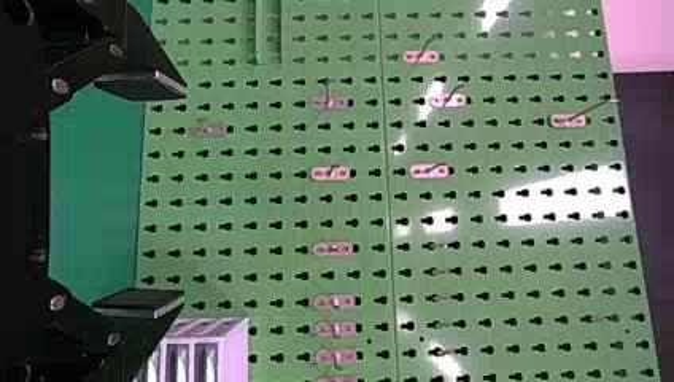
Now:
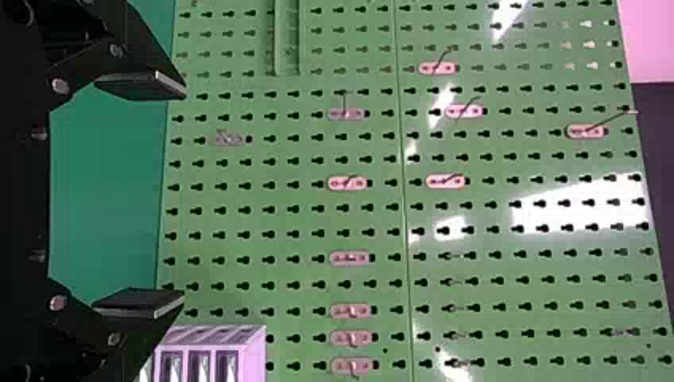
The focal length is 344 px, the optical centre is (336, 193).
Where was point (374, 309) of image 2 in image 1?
[358, 300]
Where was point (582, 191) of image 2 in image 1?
[564, 181]
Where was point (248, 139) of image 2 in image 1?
[229, 129]
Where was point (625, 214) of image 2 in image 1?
[606, 202]
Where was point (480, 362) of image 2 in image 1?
[464, 350]
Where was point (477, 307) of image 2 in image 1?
[461, 297]
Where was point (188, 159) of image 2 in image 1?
[167, 150]
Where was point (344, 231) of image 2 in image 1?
[327, 222]
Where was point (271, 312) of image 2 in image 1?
[253, 304]
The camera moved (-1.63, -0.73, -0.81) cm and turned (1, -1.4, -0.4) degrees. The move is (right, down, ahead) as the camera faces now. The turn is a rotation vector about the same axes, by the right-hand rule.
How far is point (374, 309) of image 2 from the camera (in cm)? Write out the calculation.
In image 1: (358, 300)
Lens distortion: small
Without the rotation = (358, 300) rotated by (-1, 1.4, 0.4) degrees = (366, 307)
Parallax in x = 366 − 374 = -8 px, too small to triangulate
Depth ≈ 68.9 cm
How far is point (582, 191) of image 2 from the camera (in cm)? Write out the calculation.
In image 1: (564, 181)
Lens distortion: small
Without the rotation = (564, 181) rotated by (-1, 1.4, 0.4) degrees = (576, 189)
Parallax in x = 576 − 582 = -6 px, too small to triangulate
Depth ≈ 69.4 cm
